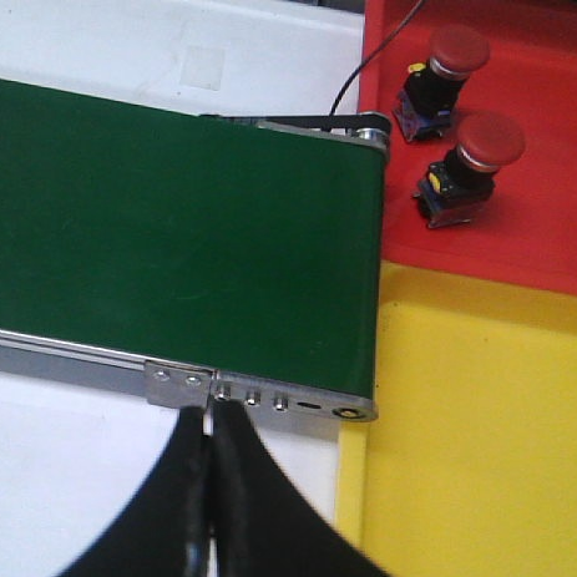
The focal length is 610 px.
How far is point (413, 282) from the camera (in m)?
0.375
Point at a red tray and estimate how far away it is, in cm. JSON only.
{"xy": [538, 236], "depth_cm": 41.7}
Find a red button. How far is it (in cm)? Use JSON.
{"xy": [457, 46], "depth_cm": 38.7}
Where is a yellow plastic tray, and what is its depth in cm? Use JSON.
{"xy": [475, 489], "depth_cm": 34.1}
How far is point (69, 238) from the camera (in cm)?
31.5
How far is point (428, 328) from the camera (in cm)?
38.2
